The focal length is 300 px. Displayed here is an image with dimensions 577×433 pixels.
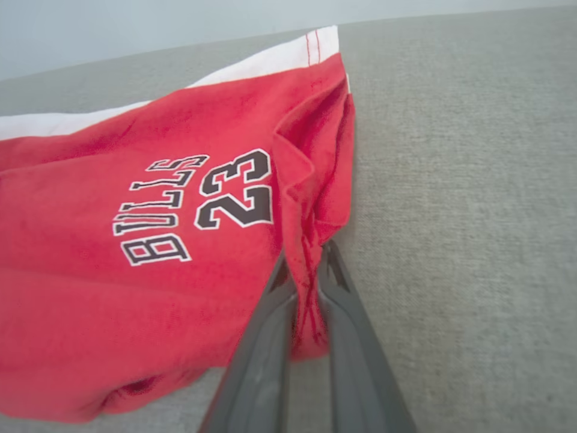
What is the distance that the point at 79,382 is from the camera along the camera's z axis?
0.109 metres

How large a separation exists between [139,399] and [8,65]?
28.18 inches

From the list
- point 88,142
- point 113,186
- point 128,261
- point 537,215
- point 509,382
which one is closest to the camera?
point 509,382

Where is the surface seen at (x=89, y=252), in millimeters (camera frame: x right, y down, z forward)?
(-86, 16, 136)

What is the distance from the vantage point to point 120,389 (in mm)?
110

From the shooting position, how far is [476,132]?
0.443 ft

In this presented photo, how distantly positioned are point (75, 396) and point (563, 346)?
0.554 feet

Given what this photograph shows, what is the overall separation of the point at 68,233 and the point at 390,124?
16.3cm

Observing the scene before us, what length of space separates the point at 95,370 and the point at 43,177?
0.366 feet

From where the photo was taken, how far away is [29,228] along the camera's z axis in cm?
14.8

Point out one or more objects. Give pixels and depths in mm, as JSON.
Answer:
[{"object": "red cloth", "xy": [86, 240], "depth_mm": 138}]

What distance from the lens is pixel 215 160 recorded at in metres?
0.153

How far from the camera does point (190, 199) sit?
0.140 m

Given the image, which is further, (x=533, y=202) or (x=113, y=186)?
(x=113, y=186)

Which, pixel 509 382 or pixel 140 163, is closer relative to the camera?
pixel 509 382

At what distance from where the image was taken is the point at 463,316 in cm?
9.2

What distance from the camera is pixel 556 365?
76mm

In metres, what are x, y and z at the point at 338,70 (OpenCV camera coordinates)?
(0.028, -0.080, 0.165)
